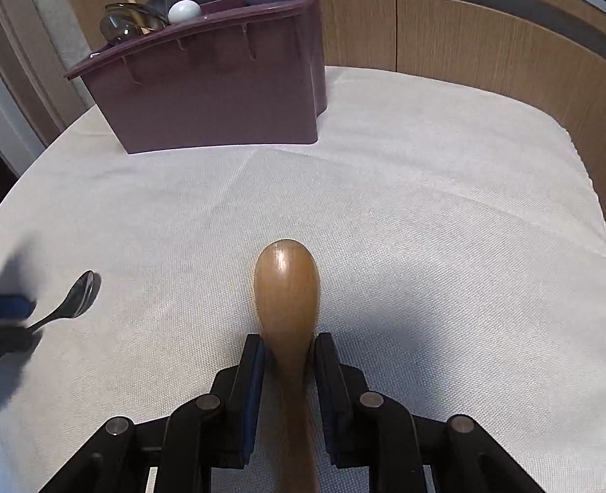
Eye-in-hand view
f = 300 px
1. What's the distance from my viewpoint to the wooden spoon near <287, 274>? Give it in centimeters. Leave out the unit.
11.5
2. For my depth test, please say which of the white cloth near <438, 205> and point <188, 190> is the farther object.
point <188, 190>
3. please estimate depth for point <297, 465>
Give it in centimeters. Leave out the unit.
9.3
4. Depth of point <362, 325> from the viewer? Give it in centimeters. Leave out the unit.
12.8
